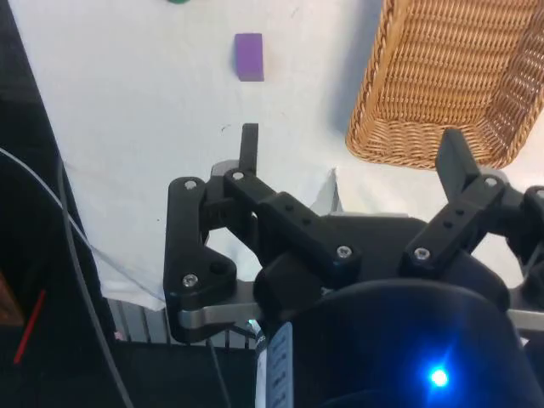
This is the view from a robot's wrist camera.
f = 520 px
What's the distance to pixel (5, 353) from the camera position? 117.6 centimeters
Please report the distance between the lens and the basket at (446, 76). 56.9 centimeters
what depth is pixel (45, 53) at 59.5 centimeters
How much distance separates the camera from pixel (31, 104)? 131.6 centimeters
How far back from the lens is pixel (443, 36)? 53.8 centimeters
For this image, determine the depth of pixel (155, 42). 57.6 centimeters
